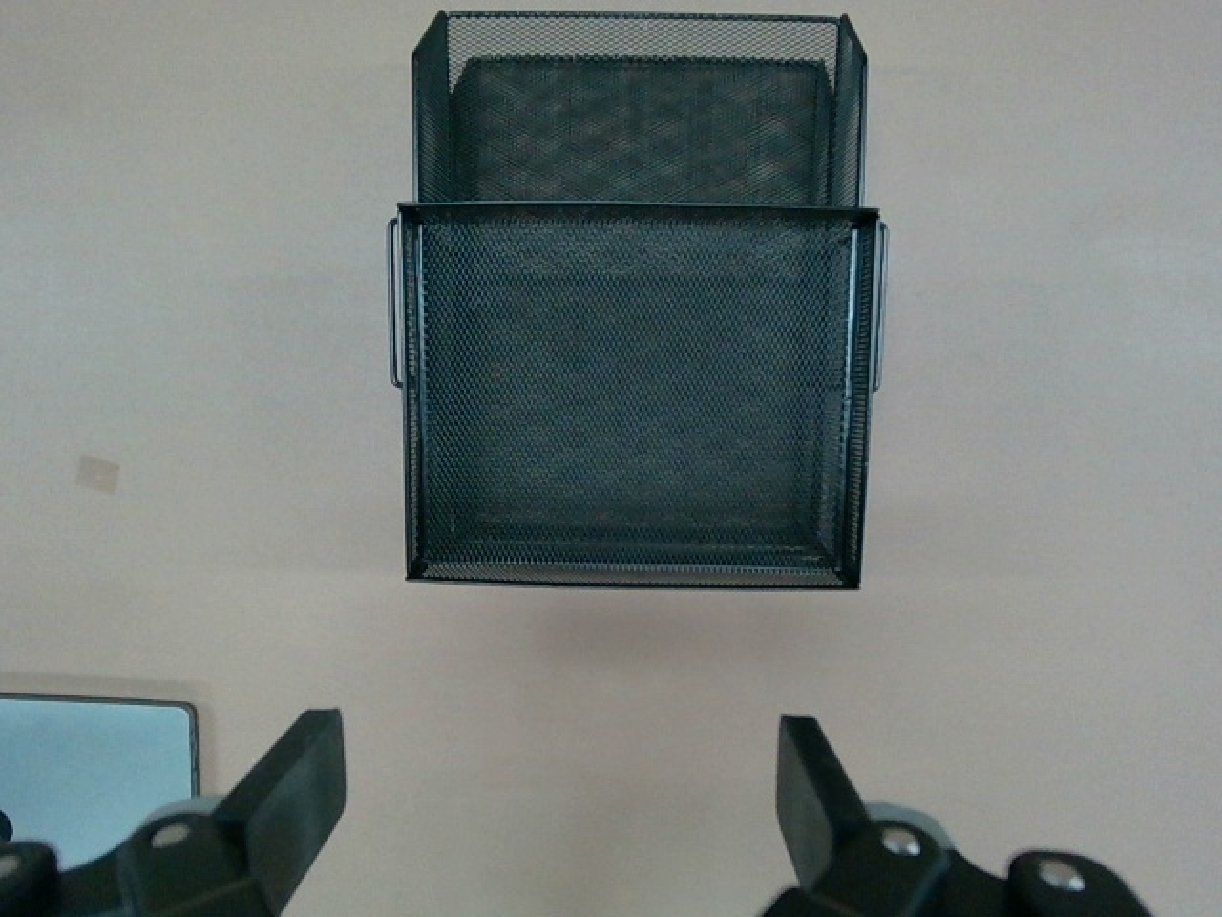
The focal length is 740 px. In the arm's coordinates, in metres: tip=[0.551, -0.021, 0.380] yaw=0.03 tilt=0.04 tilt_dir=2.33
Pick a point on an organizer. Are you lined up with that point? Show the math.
Organizer: at (638, 323)
Spot straight below the gripper: (610, 498)
Error right in the picture ≈ 0.022 m
Error up in the picture ≈ 0.125 m
Picture right, in the arm's axes = (cos(yaw), sin(yaw)) = (cos(0.03), sin(0.03)) = (1.000, 0.030)
Picture up, in the arm's axes = (-sin(yaw), cos(yaw)) = (-0.030, 1.000)
Move = error right * picture right + error up * picture up = 0.022 * (1.000, 0.030) + 0.125 * (-0.030, 1.000) = (0.018, 0.126) m
Target = tip + move = (0.551, -0.021) + (0.018, 0.126) = (0.569, 0.105) m
Length of the move = sqrt(0.018^2 + 0.126^2) = 0.127 m
Lined up (within 0.02 m)? 0.127 >= 0.02, so no
